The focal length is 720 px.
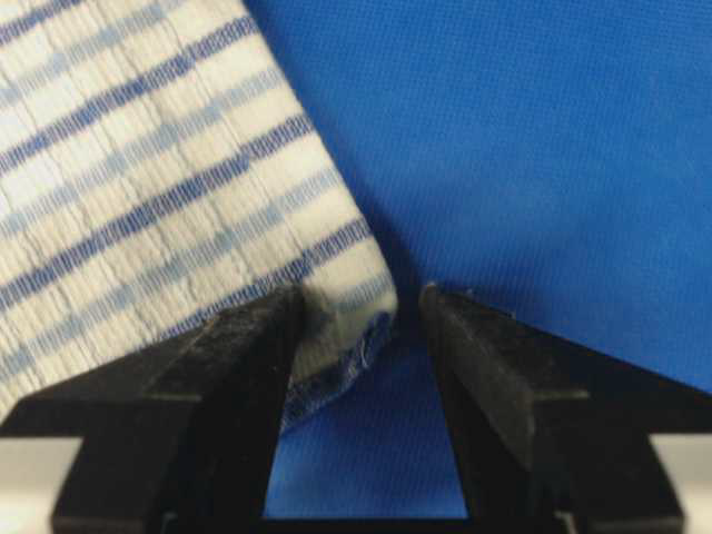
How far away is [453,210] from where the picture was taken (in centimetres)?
16.4

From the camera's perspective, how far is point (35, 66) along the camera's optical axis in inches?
5.98

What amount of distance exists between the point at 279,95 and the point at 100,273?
54 mm

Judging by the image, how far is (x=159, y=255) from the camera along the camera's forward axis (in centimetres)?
15.0

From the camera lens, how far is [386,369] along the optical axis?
0.162 meters

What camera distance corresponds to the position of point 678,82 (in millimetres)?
168

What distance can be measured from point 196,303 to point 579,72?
102mm

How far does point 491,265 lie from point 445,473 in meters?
0.048

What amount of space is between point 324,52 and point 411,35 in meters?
0.021

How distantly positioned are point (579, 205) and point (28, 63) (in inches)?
4.93

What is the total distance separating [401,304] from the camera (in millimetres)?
163

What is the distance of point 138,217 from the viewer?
0.151 metres

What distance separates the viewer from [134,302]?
0.150m

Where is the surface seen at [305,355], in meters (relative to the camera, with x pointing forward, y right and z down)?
(0.157, -0.011, 0.017)

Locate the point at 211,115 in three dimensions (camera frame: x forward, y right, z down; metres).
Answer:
(0.154, -0.031, -0.035)

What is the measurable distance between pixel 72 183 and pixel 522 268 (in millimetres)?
100

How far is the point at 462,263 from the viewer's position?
16.4cm

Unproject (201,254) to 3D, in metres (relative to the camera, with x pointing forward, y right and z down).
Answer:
(0.151, -0.032, -0.005)
